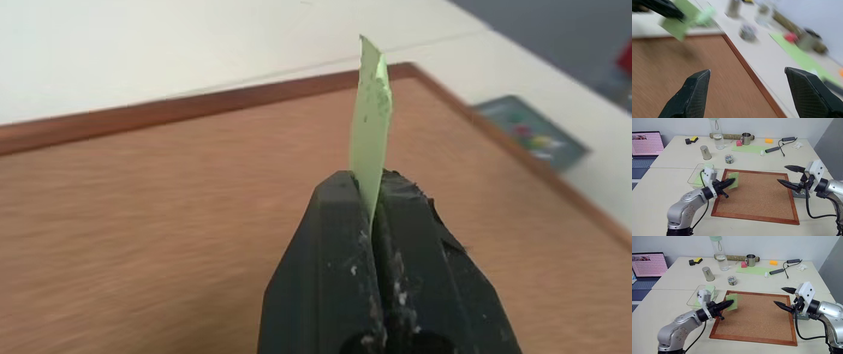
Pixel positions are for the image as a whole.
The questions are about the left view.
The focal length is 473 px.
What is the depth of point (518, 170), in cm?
35.6
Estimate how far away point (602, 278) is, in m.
0.286
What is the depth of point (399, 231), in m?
0.070
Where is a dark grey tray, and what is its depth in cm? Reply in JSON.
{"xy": [529, 132], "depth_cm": 43.9}
